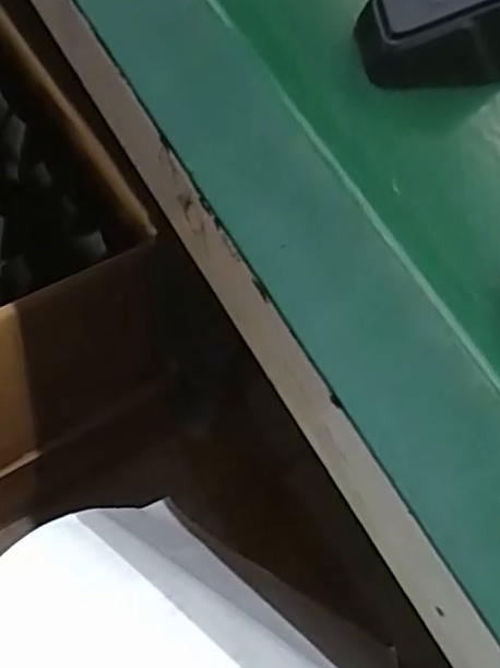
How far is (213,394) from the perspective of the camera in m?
0.957

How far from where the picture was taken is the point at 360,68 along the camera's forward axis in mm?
348

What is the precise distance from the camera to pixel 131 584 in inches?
11.27

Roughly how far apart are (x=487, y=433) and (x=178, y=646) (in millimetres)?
144

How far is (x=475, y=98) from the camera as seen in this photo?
34.1 cm

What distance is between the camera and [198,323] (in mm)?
720

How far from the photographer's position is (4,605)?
10.19 inches

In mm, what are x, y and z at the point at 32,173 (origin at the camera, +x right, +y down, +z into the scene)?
(-215, -155, 663)

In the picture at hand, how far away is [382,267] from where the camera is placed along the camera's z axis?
0.934ft

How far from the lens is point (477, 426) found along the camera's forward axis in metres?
0.268

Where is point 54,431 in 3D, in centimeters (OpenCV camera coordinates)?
(-21.8, 10.8, 73.0)

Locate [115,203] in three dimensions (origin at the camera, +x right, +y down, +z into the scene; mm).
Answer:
(-133, -121, 658)

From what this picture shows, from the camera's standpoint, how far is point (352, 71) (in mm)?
349

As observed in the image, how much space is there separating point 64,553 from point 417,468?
146mm
